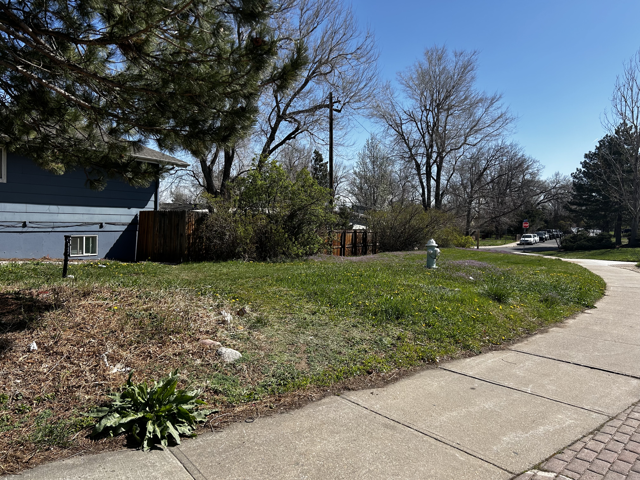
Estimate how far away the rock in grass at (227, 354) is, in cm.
447.3
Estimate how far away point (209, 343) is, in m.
4.664
